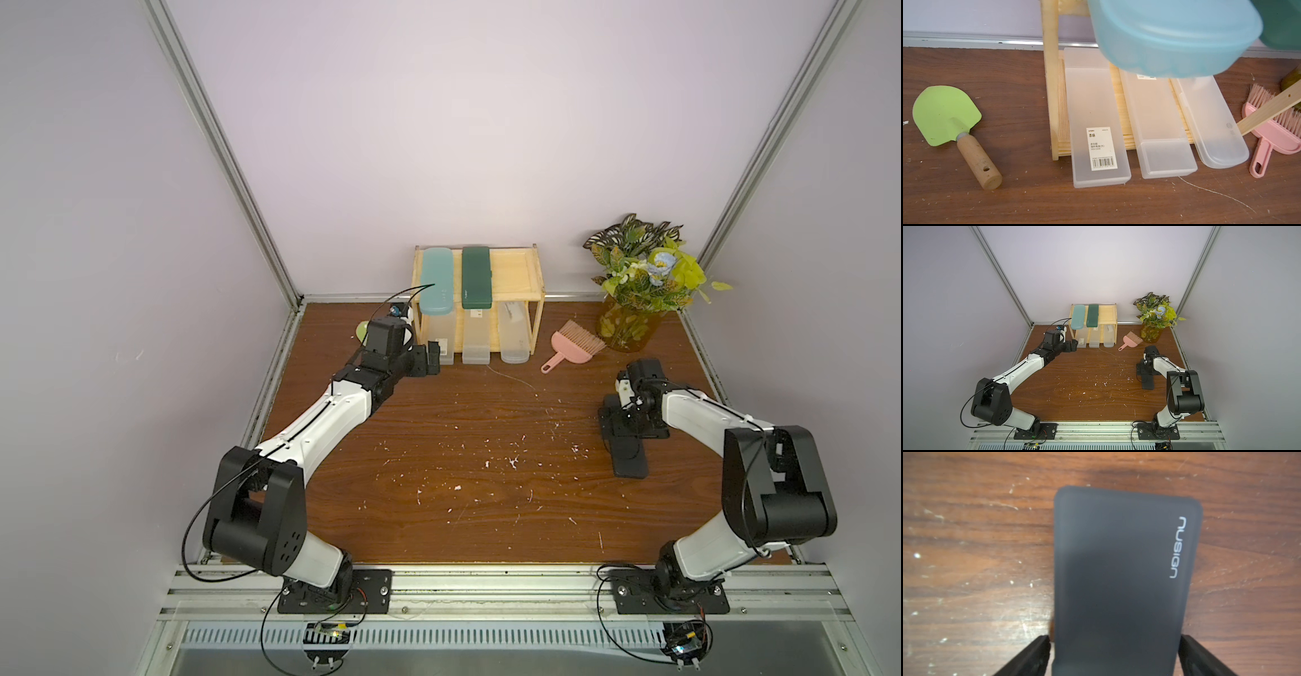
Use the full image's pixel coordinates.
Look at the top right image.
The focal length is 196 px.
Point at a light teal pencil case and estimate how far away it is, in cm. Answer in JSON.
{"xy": [1164, 8], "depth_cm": 7.8}
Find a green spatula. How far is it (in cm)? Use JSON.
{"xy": [948, 118], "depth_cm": 28.1}
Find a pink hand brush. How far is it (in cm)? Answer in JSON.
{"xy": [1272, 129], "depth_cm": 37.3}
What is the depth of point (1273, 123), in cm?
37.9
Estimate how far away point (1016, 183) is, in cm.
26.2
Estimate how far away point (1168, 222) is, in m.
0.274
